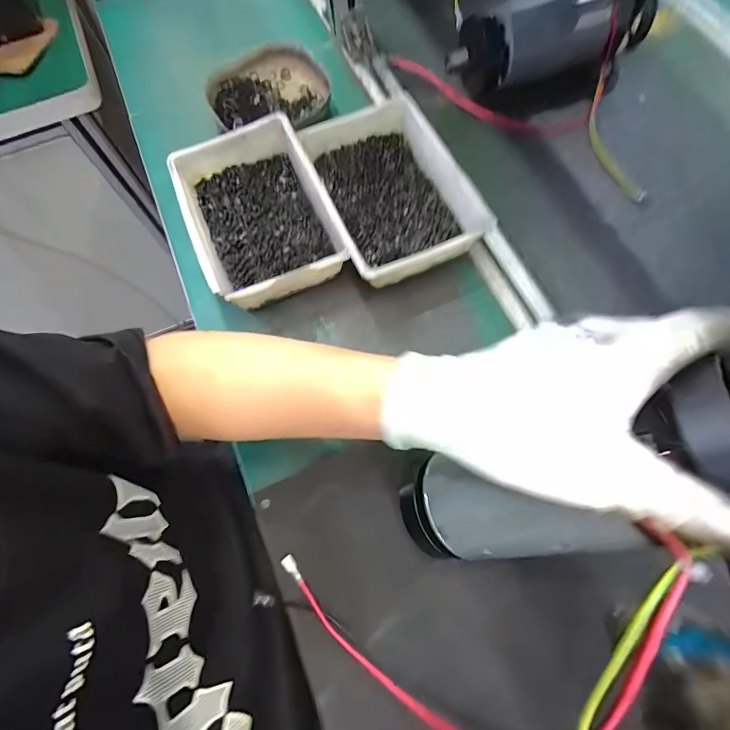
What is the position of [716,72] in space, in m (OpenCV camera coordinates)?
(0.418, -0.348, 0.477)

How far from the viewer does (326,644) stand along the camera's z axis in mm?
319

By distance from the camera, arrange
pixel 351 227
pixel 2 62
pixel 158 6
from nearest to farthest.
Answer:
pixel 351 227
pixel 2 62
pixel 158 6

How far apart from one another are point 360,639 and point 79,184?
75.6cm

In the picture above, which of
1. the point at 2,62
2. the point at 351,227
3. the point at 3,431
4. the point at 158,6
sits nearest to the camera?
the point at 3,431

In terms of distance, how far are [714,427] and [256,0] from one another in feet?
2.73

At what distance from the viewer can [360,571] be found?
0.34m

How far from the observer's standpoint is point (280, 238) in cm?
43.2

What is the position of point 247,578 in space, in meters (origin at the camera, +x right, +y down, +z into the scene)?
(-0.100, 0.181, 0.339)

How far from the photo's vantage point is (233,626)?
0.30 meters

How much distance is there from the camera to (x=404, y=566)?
0.34 m

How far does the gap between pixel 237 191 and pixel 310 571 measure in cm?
40.0

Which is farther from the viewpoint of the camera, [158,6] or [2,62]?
[158,6]

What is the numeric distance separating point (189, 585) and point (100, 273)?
0.69m

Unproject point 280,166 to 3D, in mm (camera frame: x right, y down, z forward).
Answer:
(-99, -234, 472)

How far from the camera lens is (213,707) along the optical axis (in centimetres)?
22.9

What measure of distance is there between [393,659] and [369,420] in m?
0.22

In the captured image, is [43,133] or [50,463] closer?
[50,463]

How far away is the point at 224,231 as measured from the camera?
0.43 metres

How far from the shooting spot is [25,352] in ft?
0.70

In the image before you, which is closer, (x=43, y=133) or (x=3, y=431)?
(x=3, y=431)

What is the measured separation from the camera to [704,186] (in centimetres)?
57.5

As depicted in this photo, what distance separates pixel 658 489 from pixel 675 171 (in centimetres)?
61.3
